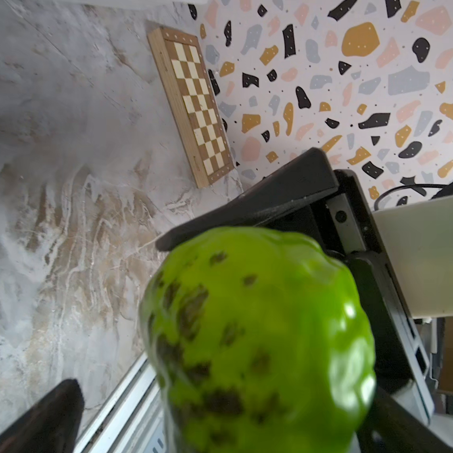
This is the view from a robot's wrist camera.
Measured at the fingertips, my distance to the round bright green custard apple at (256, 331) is 5 cm.
